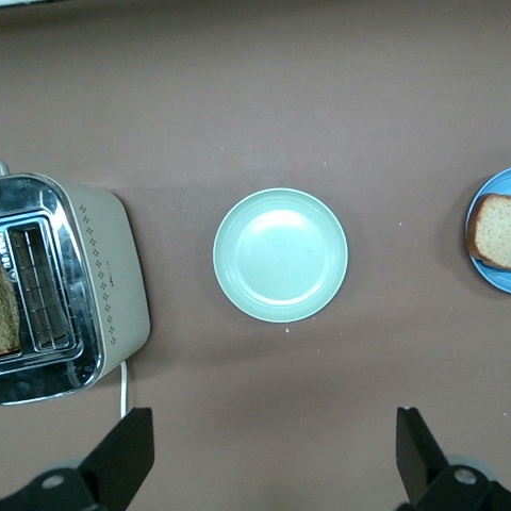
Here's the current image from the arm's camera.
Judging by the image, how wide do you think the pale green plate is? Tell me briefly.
The width of the pale green plate is 19.8 centimeters.
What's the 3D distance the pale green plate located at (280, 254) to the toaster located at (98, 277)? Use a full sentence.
The pale green plate and the toaster are 25.5 centimeters apart.
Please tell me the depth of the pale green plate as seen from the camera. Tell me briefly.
The pale green plate sits 62.5 centimeters from the camera.
